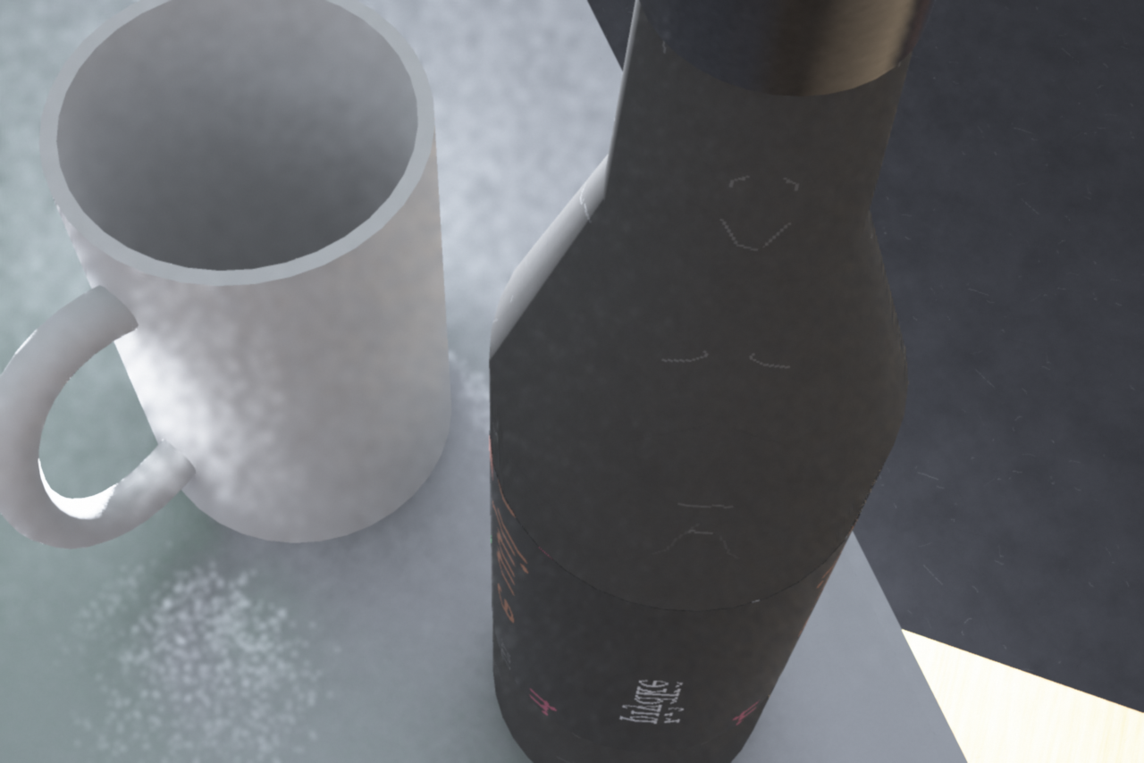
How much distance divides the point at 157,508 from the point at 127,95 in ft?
0.288

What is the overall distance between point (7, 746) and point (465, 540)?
0.107 meters

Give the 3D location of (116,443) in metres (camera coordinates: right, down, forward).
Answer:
(-0.107, 0.015, 0.365)

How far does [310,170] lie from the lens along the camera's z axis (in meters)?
0.341

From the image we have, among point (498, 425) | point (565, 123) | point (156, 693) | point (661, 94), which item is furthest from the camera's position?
point (565, 123)

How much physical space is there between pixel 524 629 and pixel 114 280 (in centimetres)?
9.3

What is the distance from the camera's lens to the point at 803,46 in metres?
0.143

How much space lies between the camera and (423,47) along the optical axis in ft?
1.399

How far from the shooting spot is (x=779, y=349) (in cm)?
18.6

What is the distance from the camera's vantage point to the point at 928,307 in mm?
1767

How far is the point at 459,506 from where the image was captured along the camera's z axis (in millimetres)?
361

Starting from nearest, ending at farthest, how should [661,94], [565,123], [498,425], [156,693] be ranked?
[661,94] < [498,425] < [156,693] < [565,123]

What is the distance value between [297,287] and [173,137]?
7.3cm

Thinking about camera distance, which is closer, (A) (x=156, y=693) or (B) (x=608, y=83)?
(A) (x=156, y=693)

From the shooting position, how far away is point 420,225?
282 mm

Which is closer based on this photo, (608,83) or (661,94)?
(661,94)

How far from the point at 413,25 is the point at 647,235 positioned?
0.271 m

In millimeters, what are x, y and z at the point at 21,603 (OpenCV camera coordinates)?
(-122, 49, 345)

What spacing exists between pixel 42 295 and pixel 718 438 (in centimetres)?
24.2

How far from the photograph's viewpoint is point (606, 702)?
0.892ft

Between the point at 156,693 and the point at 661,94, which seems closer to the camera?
the point at 661,94

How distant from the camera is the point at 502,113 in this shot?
16.41 inches

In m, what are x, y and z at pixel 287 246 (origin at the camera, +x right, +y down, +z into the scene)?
(-0.067, -0.032, 0.367)
